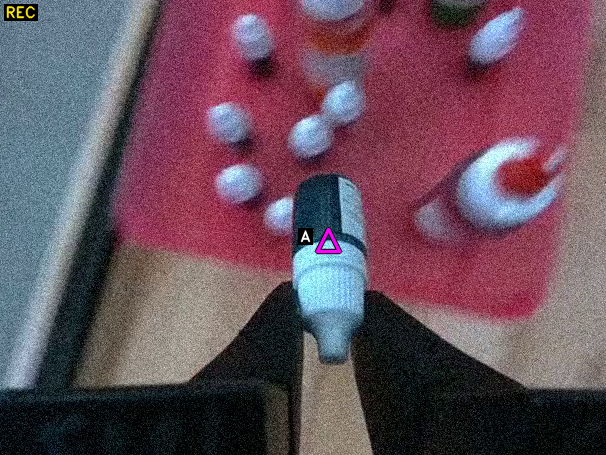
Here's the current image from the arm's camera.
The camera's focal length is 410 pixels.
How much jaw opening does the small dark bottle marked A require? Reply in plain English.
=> Best guess: 0.7 inches.
